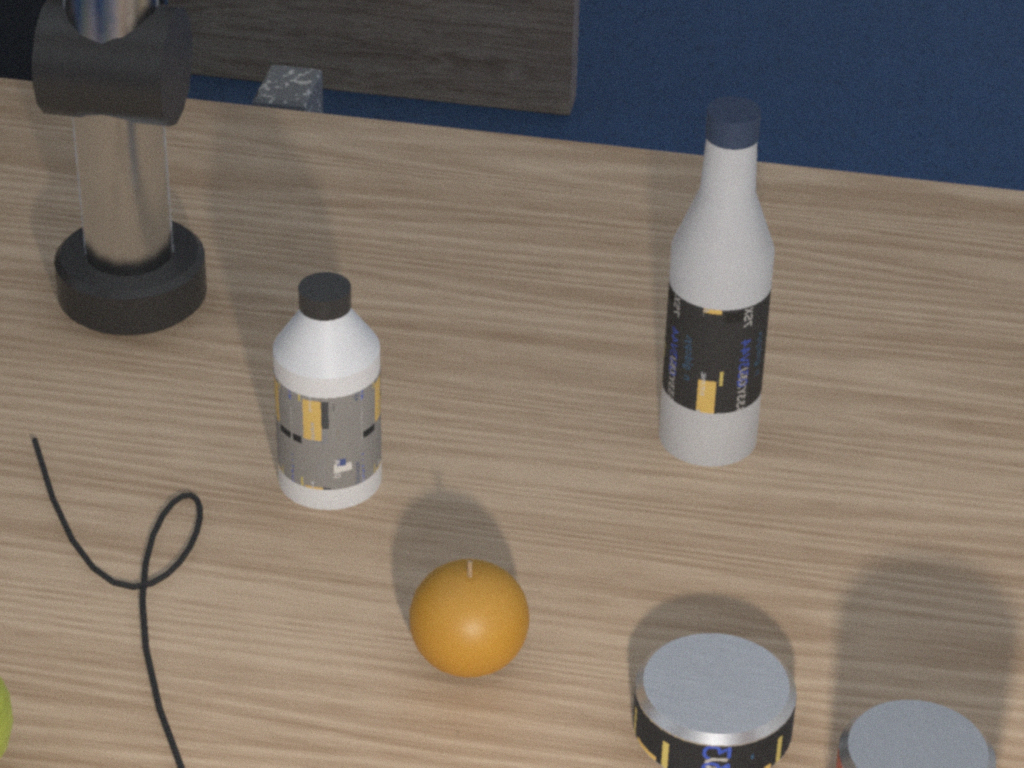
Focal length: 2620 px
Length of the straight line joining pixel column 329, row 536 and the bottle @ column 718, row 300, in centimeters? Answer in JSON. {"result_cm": 26}
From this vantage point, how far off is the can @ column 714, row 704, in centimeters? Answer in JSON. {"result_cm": 136}
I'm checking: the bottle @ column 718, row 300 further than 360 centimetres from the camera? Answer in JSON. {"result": false}
